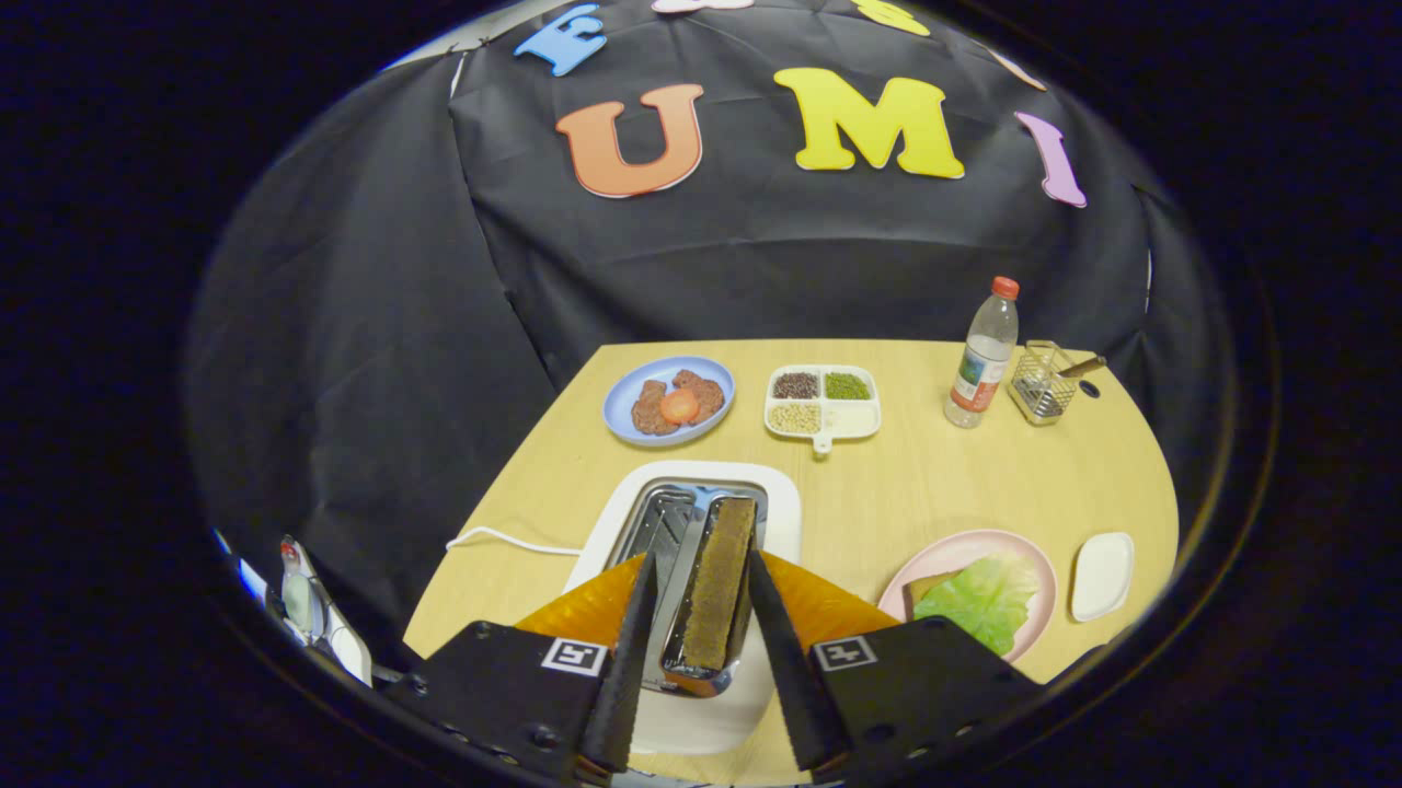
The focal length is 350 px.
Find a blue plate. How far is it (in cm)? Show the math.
Position in the image: (664, 368)
Opposite edges: (606, 422), (732, 380)
Size in the image = √((732 − 606)² + (422 − 380)²) = 133 px
True size ≈ 20.8 cm
Depth = focal length × true size / size in the image = 350 × 20.8 / 133 = 54.7 cm
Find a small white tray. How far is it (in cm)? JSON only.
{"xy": [849, 417], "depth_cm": 45.4}
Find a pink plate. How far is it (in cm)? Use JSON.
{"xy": [961, 548], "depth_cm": 25.5}
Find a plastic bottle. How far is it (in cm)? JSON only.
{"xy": [990, 343], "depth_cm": 31.6}
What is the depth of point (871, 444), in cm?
42.6
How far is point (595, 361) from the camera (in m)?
0.72
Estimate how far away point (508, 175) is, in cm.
52.5
